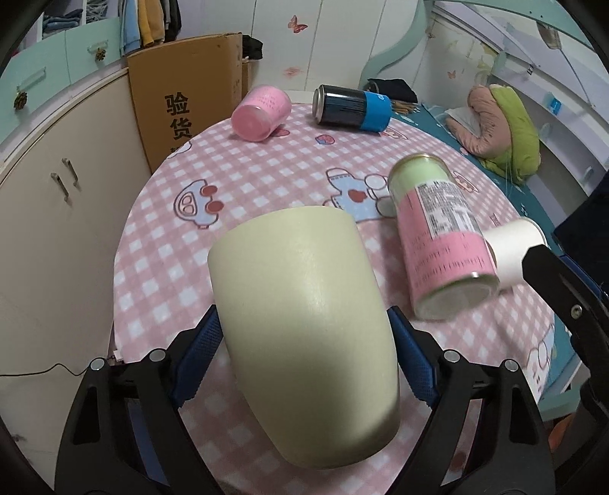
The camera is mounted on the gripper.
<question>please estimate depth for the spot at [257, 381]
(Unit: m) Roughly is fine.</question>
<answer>~0.08 metres</answer>
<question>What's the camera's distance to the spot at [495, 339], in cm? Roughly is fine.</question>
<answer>~15 centimetres</answer>
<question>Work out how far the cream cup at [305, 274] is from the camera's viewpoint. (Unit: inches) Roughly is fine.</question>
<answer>~3 inches</answer>
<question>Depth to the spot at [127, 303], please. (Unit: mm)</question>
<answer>~135 millimetres</answer>
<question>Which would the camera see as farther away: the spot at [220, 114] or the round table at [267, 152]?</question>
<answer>the spot at [220, 114]</answer>
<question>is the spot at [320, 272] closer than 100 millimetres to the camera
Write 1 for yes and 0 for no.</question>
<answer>1</answer>
